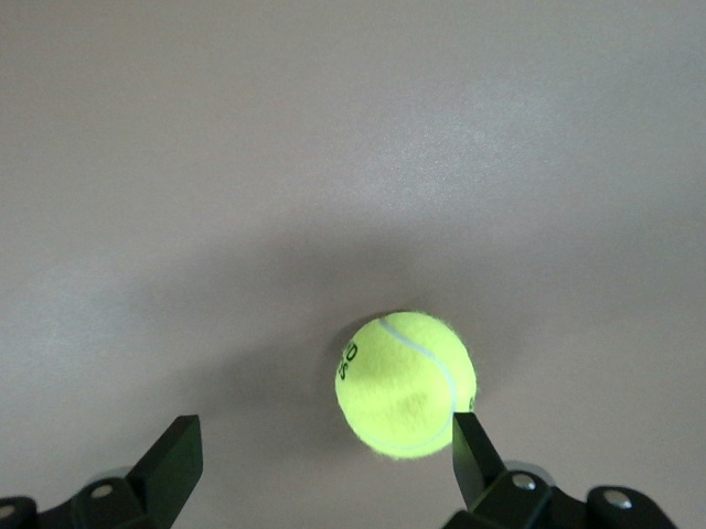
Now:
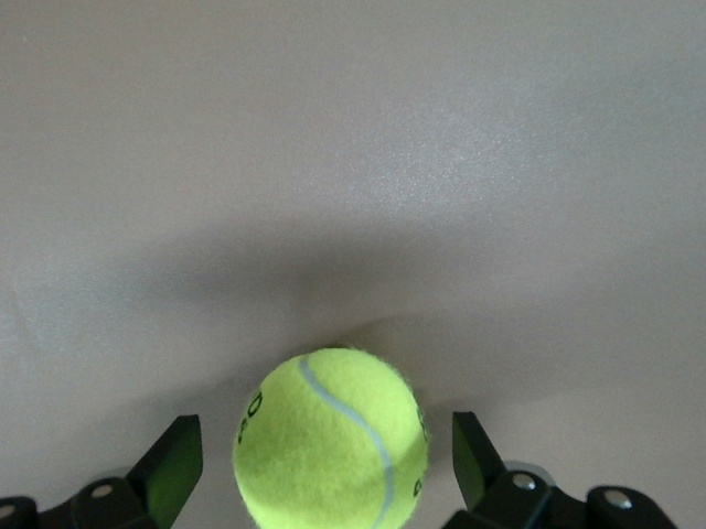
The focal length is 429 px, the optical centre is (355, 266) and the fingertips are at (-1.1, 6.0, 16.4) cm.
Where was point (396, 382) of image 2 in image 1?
[450, 332]
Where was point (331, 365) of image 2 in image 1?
[405, 321]
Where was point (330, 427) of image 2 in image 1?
[412, 360]
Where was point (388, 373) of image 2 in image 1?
[444, 325]
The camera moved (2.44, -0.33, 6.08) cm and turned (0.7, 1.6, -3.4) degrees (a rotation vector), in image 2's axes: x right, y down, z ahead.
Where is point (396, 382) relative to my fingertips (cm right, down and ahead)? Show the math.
Same point in image 1: (450, 332)
Lens distortion: small
Without the rotation = (450, 332) rotated by (-0.7, -1.6, 3.4) degrees = (433, 342)
Parallax in y = 342 - 382 = -40 px
Pixels from centre = 342 - 266 = 76 px
Depth = (focal length * move down - pixels from centre * move ahead) / parallax = (429 * (-0.33) - 76 * 6.08) / (-40) = (-141.57 - 462.08) / (-40) = -603.65 / (-40) = 15.1 cm
Right of the camera = (x - centre x) * depth / focal length = (396 - 355) * 15.1 / 429 = 1.4 cm
Down from the camera = (y - centre y) * depth / focal length = (382 - 266) * 15.1 / 429 = 4.1 cm
Offset = (right, down, depth) - fingertips = (1.4, 4.1, 15.1) - (-1.1, 6.0, 16.4) = (2.5, -1.9, -1.3) cm
Between the fingers? no
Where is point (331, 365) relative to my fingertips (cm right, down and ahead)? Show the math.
Same point in image 1: (405, 321)
Lens distortion: small
Without the rotation = (405, 321) rotated by (-0.7, -1.6, 3.4) degrees = (389, 329)
Parallax in x = 389 - 331 = 58 px
Pixels from centre = 389 - 355 = 34 px
Depth = (focal length * move right - pixels from centre * move ahead) / parallax = (429 * 2.44 - 34 * 6.08) / 58 = (1046.76 - 206.72) / 58 = 840.04 / 58 = 14.5 cm
Right of the camera = (x - centre x) * depth / focal length = (331 - 355) * 14.5 / 429 = -0.8 cm
Down from the camera = (y - centre y) * depth / focal length = (365 - 266) * 14.5 / 429 = 3.3 cm
Offset = (right, down, depth) - fingertips = (-0.8, 3.3, 14.5) - (-1.1, 6.0, 16.4) = (0.3, -2.7, -1.9) cm
Between the fingers? no
